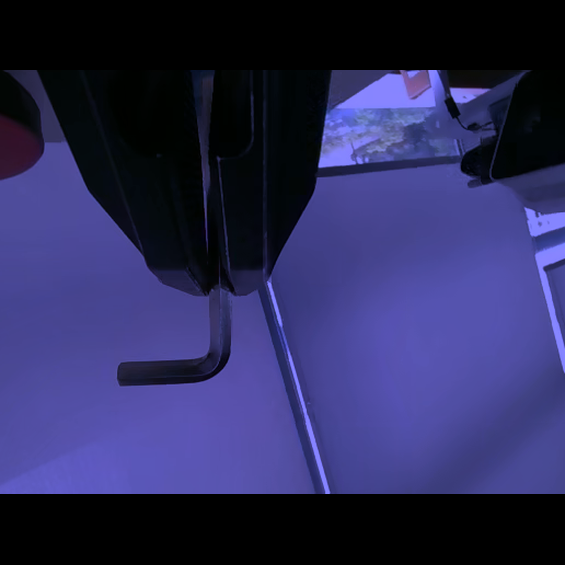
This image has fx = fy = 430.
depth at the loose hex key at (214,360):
4 in
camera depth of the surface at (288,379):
32 in
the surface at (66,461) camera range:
23 in
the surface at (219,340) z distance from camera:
4 in
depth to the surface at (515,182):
6 in
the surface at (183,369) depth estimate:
4 in
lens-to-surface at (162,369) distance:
4 in
